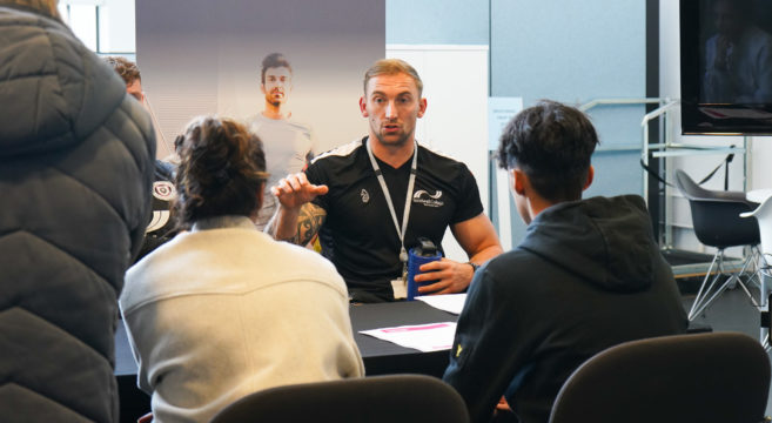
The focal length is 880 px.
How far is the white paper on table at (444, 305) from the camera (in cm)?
254.7
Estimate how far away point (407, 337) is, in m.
2.139
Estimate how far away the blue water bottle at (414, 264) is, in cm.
257.2
